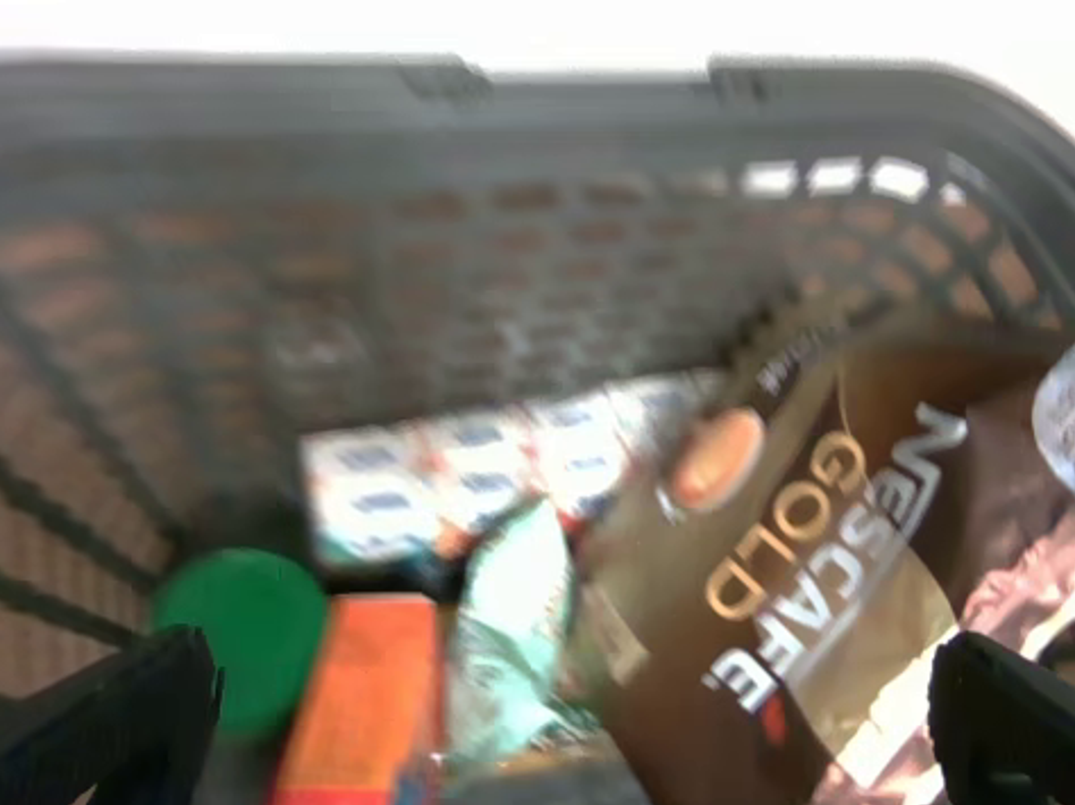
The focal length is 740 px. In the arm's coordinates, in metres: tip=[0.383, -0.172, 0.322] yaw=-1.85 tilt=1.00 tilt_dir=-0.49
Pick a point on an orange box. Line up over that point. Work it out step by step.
Orange box: pixel (357, 769)
Where the gripper would land: (404, 760)
Gap right in the picture ≈ -0.015 m
Gap up in the picture ≈ -0.003 m
Picture right, in the arm's axes = (cos(yaw), sin(yaw)) = (cos(-1.85), sin(-1.85)) = (-0.276, -0.961)
Picture up, in the arm's axes = (-sin(yaw), cos(yaw)) = (0.961, -0.276)
Move = gap right * picture right + gap up * picture up = -0.015 * (-0.276, -0.961) + (-0.003) * (0.961, -0.276) = (0.001, 0.015) m
New position = tip + move = (0.383, -0.172) + (0.001, 0.015) = (0.384, -0.157) m
Length of the move = sqrt(0.001^2 + 0.015^2) = 0.015 m
Already lined up (within 0.02 m)? 0.015 < 0.02, so yes
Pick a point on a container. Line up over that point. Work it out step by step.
Container: pixel (191, 261)
Where the gripper would land: (404, 760)
Gap right in the picture ≈ -0.091 m
Gap up in the picture ≈ 0.139 m
Picture right, in the arm's axes = (cos(yaw), sin(yaw)) = (cos(-1.85), sin(-1.85)) = (-0.276, -0.961)
Picture up, in the arm's axes = (-sin(yaw), cos(yaw)) = (0.961, -0.276)
Move = gap right * picture right + gap up * picture up = -0.091 * (-0.276, -0.961) + 0.139 * (0.961, -0.276) = (0.159, 0.049) m
New position = tip + move = (0.383, -0.172) + (0.159, 0.049) = (0.542, -0.123) m
Length of the move = sqrt(0.159^2 + 0.049^2) = 0.166 m
Already lined up (within 0.02 m)? 0.166 >= 0.02, so no
